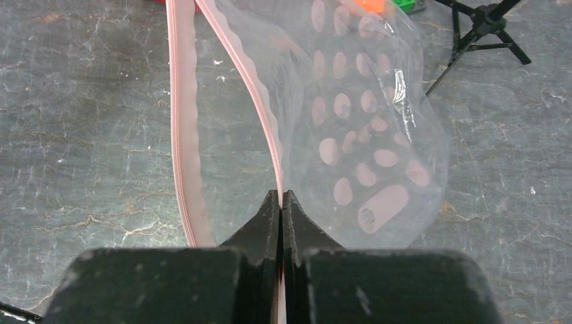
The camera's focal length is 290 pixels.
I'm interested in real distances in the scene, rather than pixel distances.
The straight-line distance between pixel (214, 144) and pixel (247, 132) is 4.4 cm.
As for pixel (324, 224) and pixel (165, 16), the farther away is pixel (165, 16).
Taking depth into account, pixel (418, 136) and pixel (324, 224) are 17.2 cm apart.
The distance from the camera to pixel (405, 126) is 37.8 cm.
Taking depth into account, pixel (405, 126) and pixel (165, 16) are 35.7 cm apart.
Along the camera's viewing axis, pixel (418, 136) is 37.9 cm out.
